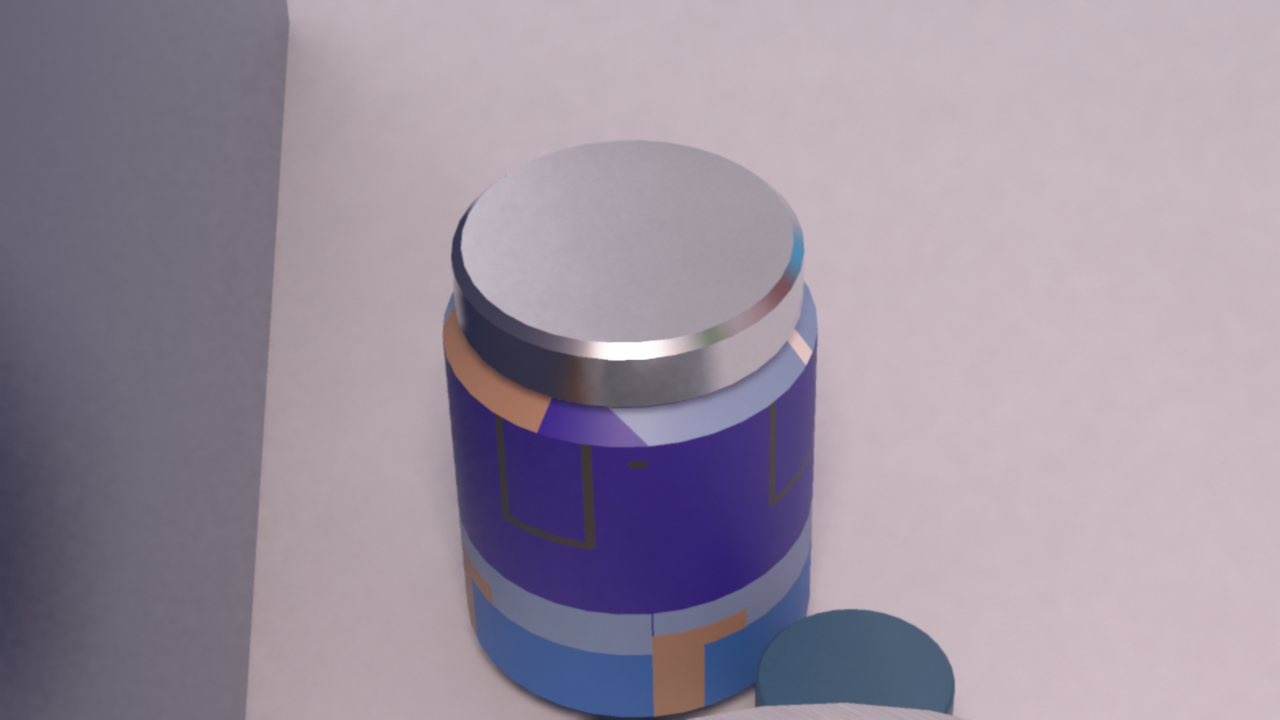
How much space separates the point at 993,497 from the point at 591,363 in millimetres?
140

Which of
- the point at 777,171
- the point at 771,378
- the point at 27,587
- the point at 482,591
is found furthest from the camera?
the point at 777,171

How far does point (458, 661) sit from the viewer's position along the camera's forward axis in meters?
0.53

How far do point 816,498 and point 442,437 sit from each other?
8.5cm

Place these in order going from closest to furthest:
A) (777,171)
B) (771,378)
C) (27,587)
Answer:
(27,587), (771,378), (777,171)

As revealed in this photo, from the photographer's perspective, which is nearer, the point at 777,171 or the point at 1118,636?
the point at 1118,636

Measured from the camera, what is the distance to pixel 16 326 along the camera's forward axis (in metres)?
0.31

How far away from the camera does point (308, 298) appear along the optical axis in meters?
0.62

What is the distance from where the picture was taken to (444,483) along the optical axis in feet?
1.86

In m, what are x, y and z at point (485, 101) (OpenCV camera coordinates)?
(-0.041, -0.068, 0.678)

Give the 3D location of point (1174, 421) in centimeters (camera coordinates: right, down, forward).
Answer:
(11.9, 1.4, 57.6)

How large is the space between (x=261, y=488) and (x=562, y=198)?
0.12 meters

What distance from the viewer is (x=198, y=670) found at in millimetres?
450

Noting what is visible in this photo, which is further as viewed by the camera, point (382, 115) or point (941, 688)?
point (382, 115)

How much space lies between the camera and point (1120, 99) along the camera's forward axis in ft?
2.20

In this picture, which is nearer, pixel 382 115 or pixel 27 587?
pixel 27 587

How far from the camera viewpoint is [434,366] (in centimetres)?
59.6

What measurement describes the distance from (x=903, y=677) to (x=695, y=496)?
2.10 inches

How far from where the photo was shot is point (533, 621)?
1.626 ft

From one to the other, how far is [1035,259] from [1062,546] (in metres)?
0.10

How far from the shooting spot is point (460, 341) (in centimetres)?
47.7

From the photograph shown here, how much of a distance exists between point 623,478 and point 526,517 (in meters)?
0.02

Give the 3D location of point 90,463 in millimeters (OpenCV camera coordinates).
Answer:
(-76, 14, 356)
